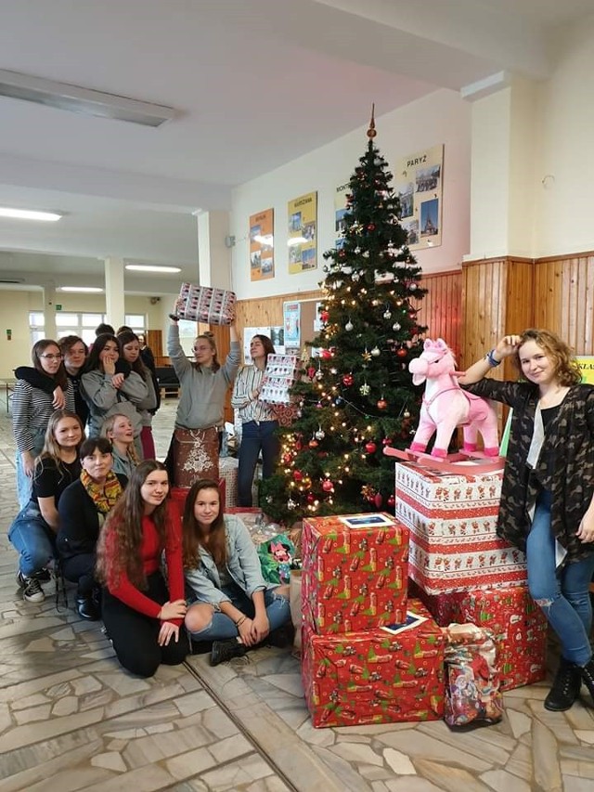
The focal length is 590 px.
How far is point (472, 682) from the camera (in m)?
2.19
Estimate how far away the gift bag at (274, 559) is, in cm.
337.9
